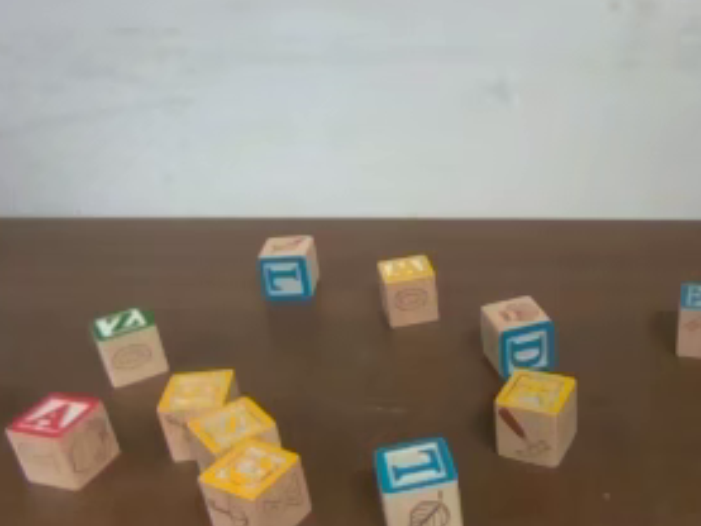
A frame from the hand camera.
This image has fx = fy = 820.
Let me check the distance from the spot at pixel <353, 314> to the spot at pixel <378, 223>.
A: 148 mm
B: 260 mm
A
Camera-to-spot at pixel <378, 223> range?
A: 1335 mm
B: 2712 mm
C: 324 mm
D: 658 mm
D
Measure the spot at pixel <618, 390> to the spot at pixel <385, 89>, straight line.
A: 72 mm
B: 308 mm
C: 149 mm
B
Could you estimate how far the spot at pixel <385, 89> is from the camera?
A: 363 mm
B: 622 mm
B
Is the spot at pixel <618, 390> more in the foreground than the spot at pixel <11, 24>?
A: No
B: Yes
B
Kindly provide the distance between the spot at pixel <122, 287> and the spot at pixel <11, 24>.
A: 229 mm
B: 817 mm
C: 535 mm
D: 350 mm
A
